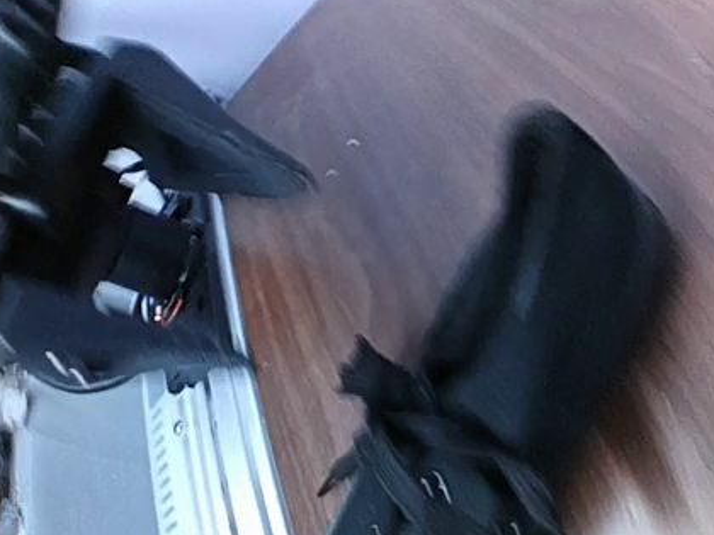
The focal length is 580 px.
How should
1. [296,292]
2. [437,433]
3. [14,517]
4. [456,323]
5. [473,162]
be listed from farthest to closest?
[14,517] > [296,292] > [473,162] > [456,323] > [437,433]

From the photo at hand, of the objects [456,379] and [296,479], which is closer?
[456,379]

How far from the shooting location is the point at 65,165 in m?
0.17

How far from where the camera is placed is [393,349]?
26.3 cm

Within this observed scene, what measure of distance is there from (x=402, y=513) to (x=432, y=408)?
0.04m

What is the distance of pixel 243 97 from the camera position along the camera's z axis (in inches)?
19.25

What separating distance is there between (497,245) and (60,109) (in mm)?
147

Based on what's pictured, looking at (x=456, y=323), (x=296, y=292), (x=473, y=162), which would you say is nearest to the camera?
(x=456, y=323)

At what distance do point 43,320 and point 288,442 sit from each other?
0.17 metres

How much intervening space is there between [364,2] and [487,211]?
237 mm

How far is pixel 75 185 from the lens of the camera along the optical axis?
178 millimetres

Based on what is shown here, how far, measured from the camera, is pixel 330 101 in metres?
0.38

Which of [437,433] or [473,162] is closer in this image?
[437,433]

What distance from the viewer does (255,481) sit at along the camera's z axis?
0.30 meters

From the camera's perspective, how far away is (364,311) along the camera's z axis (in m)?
0.28

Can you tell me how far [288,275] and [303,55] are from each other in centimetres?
19.7

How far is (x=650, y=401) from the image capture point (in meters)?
0.17

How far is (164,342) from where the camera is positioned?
0.535ft

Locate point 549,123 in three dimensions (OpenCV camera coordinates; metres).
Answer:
(0.052, -0.041, 0.150)

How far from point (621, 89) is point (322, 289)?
0.603 ft

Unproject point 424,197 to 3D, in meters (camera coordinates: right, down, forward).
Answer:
(0.033, -0.034, 0.282)

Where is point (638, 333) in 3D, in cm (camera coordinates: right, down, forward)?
(8.9, 2.1, 16.8)
